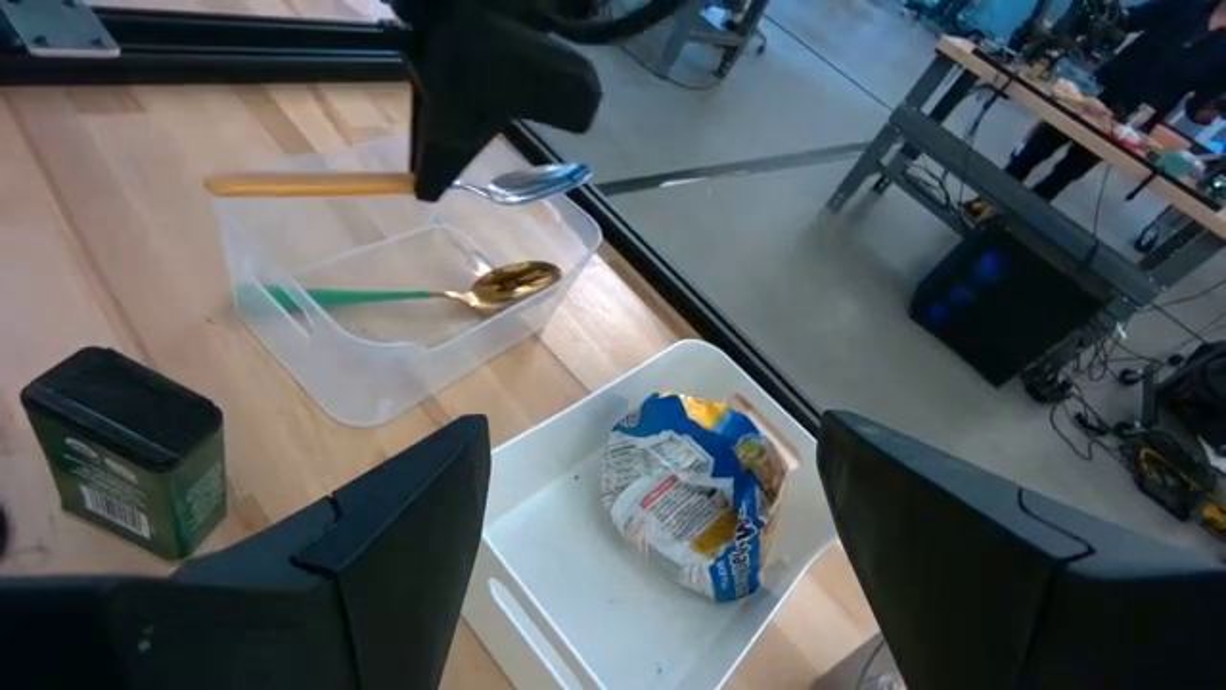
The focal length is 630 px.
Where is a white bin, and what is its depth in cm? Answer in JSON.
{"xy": [372, 355], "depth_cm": 29.2}
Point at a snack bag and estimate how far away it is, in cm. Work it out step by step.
Location: (692, 476)
Endpoints: (669, 573), (709, 402)
Size in pixels = sqrt((709 - 669)^2 + (573 - 402)^2) = 176 px
Physical size ≈ 8.9 cm
Depth = focal length * physical size / size in pixels = 630 * 8.9 / 176 = 31.9 cm
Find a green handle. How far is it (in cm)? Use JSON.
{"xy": [393, 296], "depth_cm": 41.7}
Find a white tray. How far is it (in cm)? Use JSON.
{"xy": [585, 621], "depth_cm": 32.0}
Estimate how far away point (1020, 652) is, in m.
0.06
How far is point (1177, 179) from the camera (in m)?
2.06
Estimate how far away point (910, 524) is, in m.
0.08
